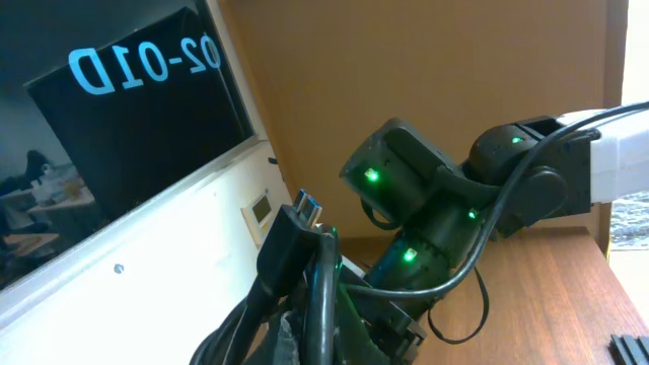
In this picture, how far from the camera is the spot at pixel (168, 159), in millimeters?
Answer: 773
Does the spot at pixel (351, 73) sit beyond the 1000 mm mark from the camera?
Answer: nope
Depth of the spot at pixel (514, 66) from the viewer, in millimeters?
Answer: 720
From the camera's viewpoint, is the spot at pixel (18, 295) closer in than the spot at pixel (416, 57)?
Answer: yep
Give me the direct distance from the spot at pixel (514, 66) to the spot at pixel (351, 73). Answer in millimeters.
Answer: 379
